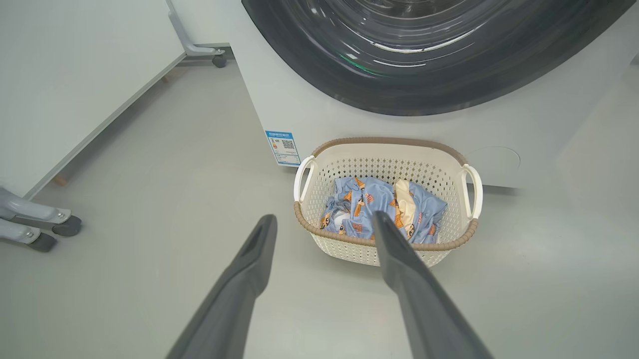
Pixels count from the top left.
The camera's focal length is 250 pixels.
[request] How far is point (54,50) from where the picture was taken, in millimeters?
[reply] 642
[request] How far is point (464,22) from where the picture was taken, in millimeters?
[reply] 329
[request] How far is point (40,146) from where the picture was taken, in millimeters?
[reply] 659
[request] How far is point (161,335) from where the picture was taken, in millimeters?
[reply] 446
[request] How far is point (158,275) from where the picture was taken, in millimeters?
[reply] 525
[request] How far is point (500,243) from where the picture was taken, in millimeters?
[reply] 466
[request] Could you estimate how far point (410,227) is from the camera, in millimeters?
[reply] 455
